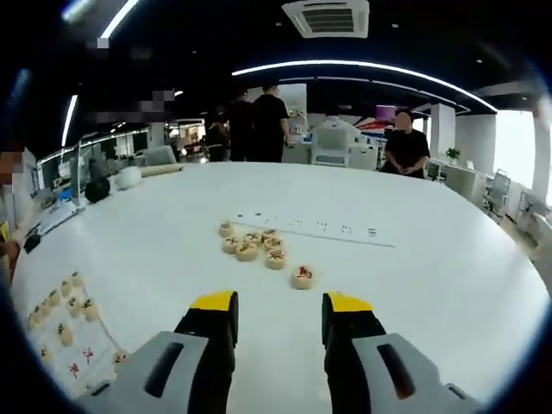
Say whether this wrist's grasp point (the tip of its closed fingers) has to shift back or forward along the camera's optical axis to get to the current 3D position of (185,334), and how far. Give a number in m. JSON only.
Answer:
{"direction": "back", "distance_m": 0.074}

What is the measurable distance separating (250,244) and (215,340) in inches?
6.90

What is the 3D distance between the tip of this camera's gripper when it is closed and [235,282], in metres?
0.083

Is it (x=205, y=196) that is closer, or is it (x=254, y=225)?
(x=254, y=225)

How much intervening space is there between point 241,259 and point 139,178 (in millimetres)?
754

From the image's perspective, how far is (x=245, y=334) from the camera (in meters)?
0.125

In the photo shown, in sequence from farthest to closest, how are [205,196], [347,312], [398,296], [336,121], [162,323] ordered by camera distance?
1. [336,121]
2. [205,196]
3. [398,296]
4. [162,323]
5. [347,312]

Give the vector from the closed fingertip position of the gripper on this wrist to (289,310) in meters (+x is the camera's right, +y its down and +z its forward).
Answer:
(-0.002, 0.037, 0.022)

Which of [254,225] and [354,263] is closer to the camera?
[354,263]

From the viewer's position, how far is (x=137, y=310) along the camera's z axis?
0.125m

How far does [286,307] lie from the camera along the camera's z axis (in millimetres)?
152

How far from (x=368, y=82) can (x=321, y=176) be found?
5376mm

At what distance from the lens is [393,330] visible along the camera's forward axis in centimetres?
11.1

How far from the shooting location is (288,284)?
0.181 m

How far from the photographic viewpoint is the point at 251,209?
0.366 meters

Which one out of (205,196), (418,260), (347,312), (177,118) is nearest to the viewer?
(347,312)

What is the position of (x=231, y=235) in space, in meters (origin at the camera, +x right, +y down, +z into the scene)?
(-0.072, 0.041, 0.271)

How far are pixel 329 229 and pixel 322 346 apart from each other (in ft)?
0.631

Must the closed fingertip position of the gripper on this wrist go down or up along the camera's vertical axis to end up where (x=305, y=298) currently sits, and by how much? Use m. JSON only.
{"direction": "down", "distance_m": 0.032}

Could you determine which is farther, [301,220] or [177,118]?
[177,118]

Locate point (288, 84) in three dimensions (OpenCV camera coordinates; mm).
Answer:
(220, -2790, 3421)

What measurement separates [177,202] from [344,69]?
16.101 feet

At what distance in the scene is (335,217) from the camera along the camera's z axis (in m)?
0.321

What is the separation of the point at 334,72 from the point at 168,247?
17.105ft

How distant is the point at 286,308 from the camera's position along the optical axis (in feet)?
0.498

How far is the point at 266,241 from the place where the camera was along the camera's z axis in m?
0.239

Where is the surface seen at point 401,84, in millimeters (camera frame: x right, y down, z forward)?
(3383, -3455, 3283)
